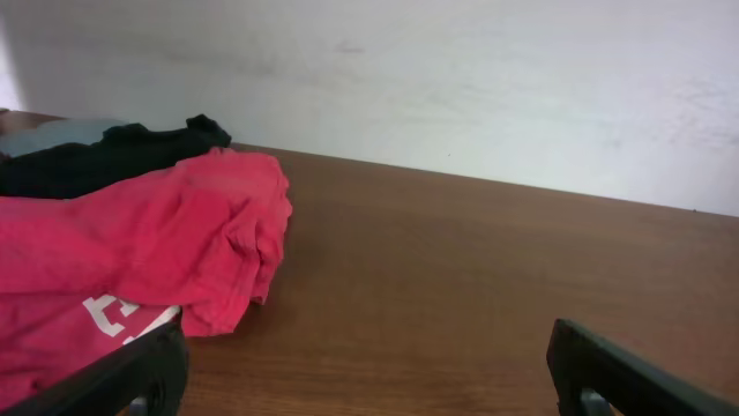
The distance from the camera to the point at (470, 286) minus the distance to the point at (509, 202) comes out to -7 inches.
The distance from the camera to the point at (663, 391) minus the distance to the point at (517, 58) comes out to -19 inches.
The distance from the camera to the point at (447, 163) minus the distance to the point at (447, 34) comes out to 4 inches.
